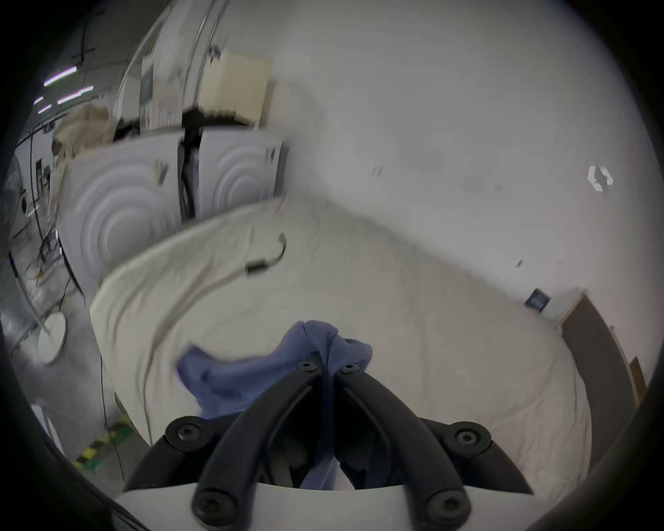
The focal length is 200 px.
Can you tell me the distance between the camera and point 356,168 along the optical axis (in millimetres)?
1041

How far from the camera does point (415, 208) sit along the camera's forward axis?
3.236ft

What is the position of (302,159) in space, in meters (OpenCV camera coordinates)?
(-0.197, -0.705, 1.169)

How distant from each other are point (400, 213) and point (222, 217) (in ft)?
2.937

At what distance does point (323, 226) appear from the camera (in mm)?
871

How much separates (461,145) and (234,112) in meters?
1.266

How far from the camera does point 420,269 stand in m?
0.813

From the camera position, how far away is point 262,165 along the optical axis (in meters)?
0.997

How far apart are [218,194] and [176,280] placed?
591 mm

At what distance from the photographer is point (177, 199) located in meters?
0.643

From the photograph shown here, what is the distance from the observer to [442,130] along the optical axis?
734 millimetres

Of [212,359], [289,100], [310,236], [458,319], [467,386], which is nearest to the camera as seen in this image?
[212,359]

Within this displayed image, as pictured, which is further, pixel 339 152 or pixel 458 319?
pixel 339 152

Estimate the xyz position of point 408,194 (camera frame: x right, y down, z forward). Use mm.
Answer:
(414, -390, 972)

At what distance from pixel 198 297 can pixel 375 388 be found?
1.555 feet

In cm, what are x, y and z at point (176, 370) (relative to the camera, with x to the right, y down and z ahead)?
(-28.4, 19.0, 25.3)

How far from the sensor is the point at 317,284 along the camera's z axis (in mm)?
558

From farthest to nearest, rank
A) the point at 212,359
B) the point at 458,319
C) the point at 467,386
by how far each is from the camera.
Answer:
1. the point at 458,319
2. the point at 467,386
3. the point at 212,359

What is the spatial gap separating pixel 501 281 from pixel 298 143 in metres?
1.536

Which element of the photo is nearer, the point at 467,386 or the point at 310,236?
the point at 467,386

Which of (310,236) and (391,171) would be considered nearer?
(310,236)

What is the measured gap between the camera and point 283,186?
1317mm

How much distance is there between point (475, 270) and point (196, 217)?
1519 mm
